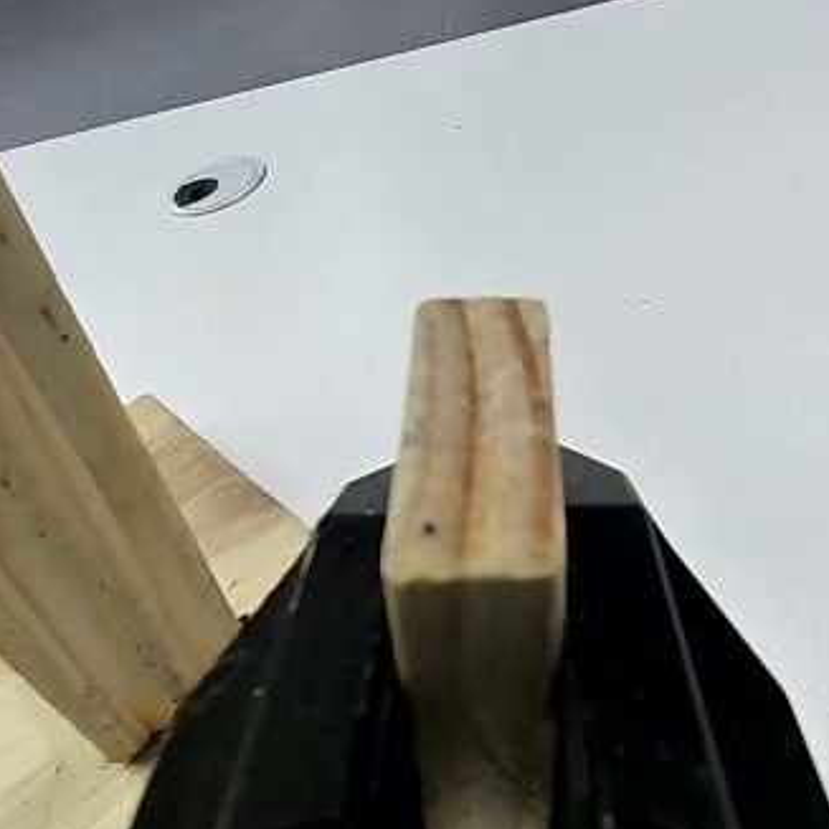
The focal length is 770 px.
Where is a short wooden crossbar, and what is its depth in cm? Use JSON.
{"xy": [472, 424], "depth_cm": 6.7}
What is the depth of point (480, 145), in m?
0.345
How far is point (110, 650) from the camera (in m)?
0.146
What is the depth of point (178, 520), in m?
0.146
